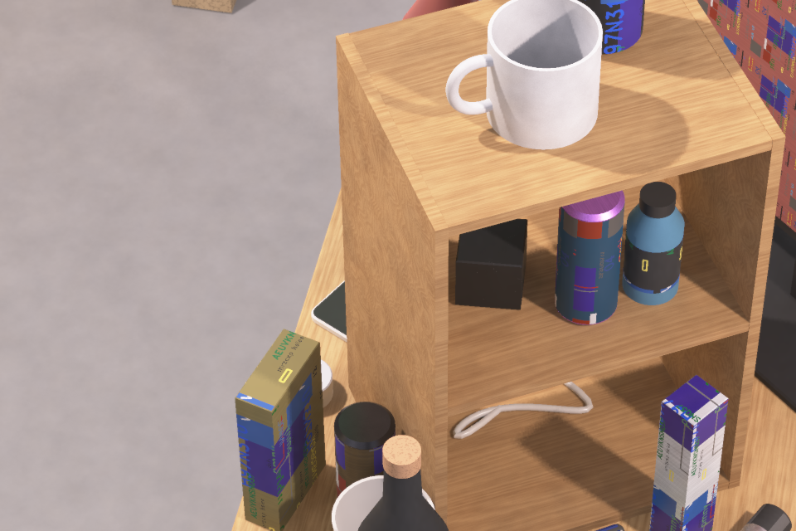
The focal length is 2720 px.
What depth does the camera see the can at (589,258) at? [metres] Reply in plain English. In this image, the depth of the can at (589,258) is roughly 2.23 m.
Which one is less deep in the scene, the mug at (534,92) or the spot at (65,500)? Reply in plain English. Of the mug at (534,92) and the spot at (65,500), the shallower in depth is the mug at (534,92).
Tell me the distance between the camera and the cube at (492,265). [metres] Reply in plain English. The range from the camera to the cube at (492,265) is 2.27 m.
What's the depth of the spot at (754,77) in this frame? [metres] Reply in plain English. The spot at (754,77) has a depth from the camera of 2.47 m.
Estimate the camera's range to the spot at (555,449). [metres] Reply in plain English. From the viewpoint of this photo, the spot at (555,449) is 2.48 m away.
